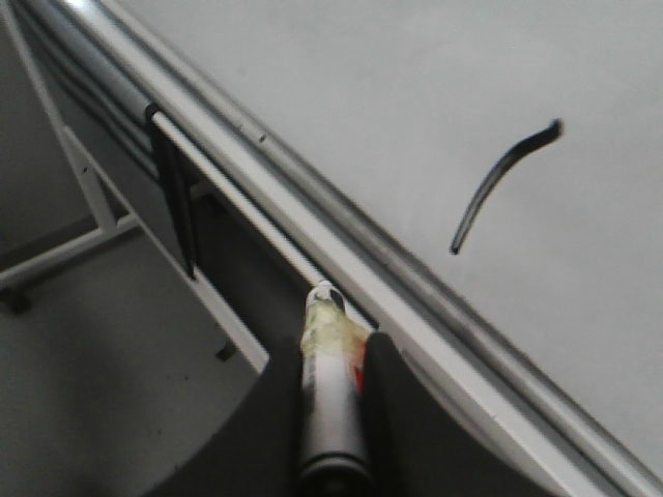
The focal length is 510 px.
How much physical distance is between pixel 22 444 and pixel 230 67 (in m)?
0.96

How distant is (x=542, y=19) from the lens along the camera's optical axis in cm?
14.0

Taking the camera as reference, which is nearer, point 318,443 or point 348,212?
point 318,443

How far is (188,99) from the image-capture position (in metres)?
0.39

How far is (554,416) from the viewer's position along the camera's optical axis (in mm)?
214

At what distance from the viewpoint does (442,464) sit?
0.218ft

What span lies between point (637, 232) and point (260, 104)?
0.677ft

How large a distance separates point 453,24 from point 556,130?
1.86 inches

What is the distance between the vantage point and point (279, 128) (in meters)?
0.29

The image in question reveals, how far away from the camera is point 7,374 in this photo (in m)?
1.03

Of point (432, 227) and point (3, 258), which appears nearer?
point (432, 227)

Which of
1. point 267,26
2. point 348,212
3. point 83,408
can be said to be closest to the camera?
point 267,26

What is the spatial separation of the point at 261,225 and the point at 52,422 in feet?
2.77

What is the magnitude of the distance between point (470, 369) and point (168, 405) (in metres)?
0.90

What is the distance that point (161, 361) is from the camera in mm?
1078

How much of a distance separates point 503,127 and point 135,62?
1.160 ft

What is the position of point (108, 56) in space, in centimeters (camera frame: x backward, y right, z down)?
(-50.1, -22.3, -17.8)

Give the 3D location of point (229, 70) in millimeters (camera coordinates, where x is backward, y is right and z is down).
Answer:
(-300, -63, -98)

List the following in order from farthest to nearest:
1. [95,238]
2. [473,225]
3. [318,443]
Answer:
[95,238], [473,225], [318,443]

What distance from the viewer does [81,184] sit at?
1025 millimetres

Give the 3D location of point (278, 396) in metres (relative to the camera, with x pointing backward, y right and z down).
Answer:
(-0.085, -0.010, 0.027)

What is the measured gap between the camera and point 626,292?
0.531ft

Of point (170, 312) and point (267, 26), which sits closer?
point (267, 26)
